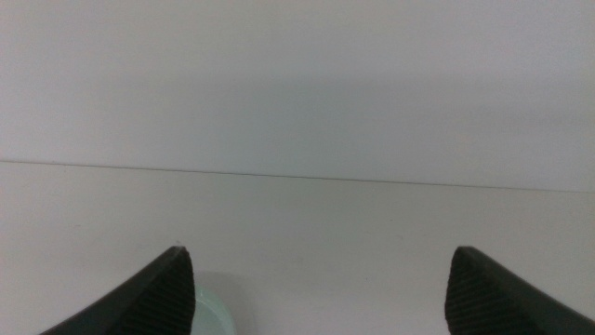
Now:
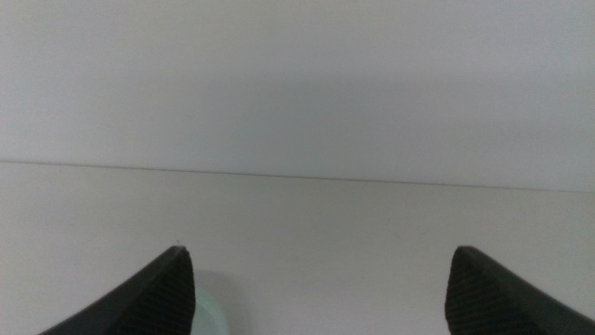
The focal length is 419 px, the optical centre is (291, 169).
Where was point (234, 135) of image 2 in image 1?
[237, 136]
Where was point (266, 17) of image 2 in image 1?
[268, 20]
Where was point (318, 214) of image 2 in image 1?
[321, 214]
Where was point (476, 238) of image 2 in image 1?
[478, 239]
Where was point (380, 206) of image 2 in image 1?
[383, 206]
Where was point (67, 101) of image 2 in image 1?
[70, 103]
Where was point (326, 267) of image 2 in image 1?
[330, 268]
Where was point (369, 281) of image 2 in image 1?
[373, 282]
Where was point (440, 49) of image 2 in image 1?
[443, 52]
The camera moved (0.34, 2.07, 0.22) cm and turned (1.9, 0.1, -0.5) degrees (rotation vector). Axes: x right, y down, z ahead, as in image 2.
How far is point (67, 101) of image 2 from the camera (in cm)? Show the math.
In image 1: (70, 103)
Lens distortion: small
Without the rotation = (70, 103) rotated by (-1.9, -0.1, 0.5) degrees = (71, 115)
Disparity in y = 115 - 101 = 14 px
Pixels from centre = 115 - 169 = -54 px
Depth = (focal length * move down - pixels from centre * move ahead) / disparity = (419 * 2.07 - (-54) * 0.22) / 14 = (867.33 - (-11.88)) / 14 = 879.21 / 14 = 62.8 cm
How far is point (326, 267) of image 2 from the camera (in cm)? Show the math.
In image 1: (330, 268)
Lens distortion: small
Without the rotation = (330, 268) rotated by (-1.9, -0.1, 0.5) degrees = (329, 283)
Disparity in y = 283 - 267 = 16 px
Pixels from centre = 283 - 169 = 114 px
Depth = (focal length * move down - pixels from centre * move ahead) / disparity = (419 * 2.07 - 114 * 0.22) / 16 = (867.33 - 25.08) / 16 = 842.25 / 16 = 52.6 cm
